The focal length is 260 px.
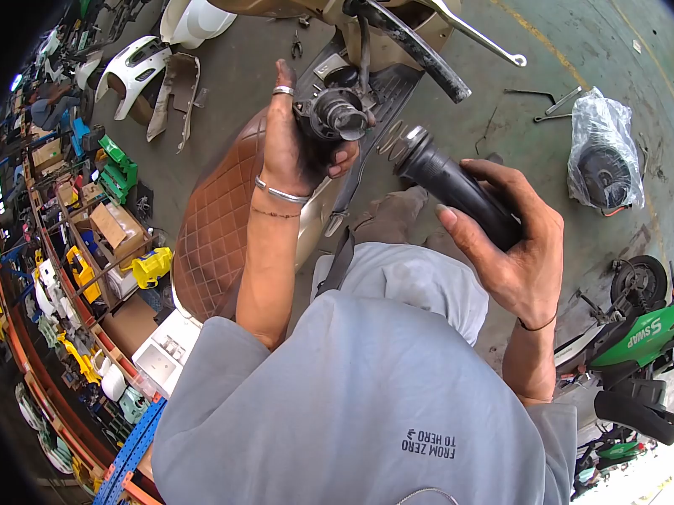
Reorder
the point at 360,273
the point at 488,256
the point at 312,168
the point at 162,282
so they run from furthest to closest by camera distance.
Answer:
the point at 162,282, the point at 360,273, the point at 312,168, the point at 488,256

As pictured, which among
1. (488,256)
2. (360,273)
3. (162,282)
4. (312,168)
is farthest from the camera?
(162,282)

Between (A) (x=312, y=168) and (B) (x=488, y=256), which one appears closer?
(B) (x=488, y=256)

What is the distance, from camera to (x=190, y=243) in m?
0.67

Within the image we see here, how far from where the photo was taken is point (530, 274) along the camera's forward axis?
0.464 ft

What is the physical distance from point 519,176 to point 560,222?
50 mm

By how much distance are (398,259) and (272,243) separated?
0.24m

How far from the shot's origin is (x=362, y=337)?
253 millimetres

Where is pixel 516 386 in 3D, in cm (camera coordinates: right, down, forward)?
(24.3, 18.6, 25.8)

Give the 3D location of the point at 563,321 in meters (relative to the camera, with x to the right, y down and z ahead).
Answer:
(1.525, 0.463, 1.208)

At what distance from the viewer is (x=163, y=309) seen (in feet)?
7.50

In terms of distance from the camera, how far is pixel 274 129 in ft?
0.67

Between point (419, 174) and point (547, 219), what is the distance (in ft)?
0.32

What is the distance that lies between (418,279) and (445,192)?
270 mm

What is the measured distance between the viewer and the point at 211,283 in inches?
27.43

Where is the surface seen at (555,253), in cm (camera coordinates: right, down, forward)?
(14.8, -0.1, 13.0)

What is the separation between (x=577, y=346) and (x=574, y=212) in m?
0.73

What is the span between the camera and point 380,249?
498 millimetres

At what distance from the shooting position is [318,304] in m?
0.31

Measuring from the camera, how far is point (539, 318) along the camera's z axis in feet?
0.52

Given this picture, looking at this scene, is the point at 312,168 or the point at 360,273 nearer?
the point at 312,168

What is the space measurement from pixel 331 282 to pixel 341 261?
0.04 meters

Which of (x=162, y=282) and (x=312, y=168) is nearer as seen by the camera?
(x=312, y=168)
